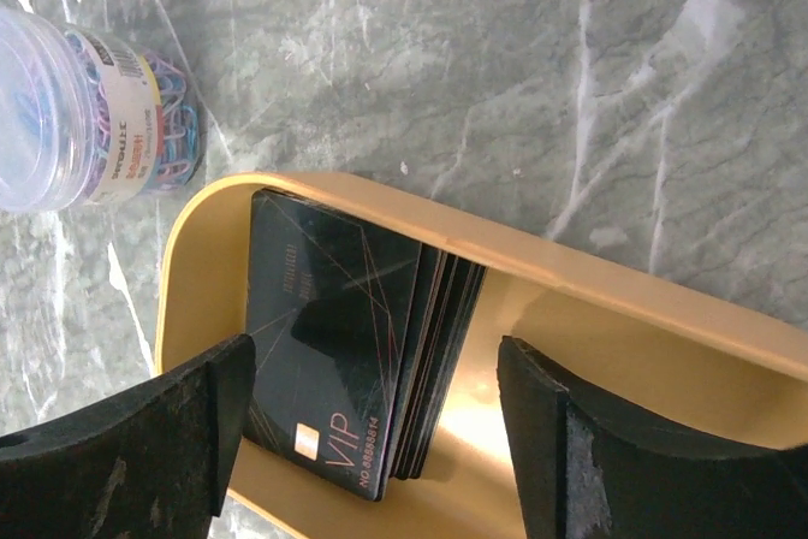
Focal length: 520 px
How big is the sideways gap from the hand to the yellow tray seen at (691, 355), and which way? 82mm to the right
